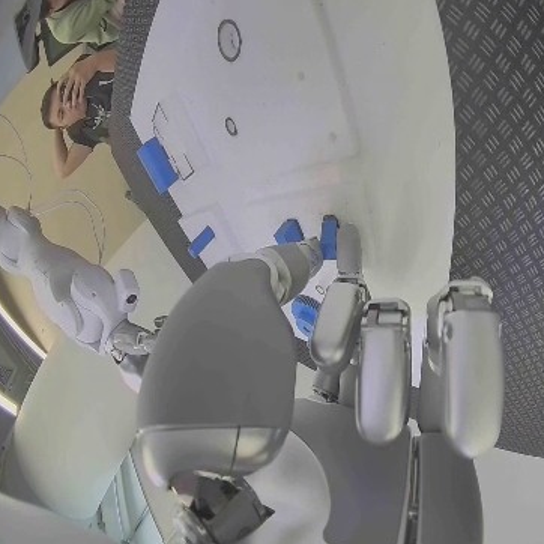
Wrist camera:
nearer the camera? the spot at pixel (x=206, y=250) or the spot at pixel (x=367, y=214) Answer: The spot at pixel (x=367, y=214)
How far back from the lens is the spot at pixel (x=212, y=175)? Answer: 20.1 cm
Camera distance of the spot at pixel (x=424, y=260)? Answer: 10.2 cm
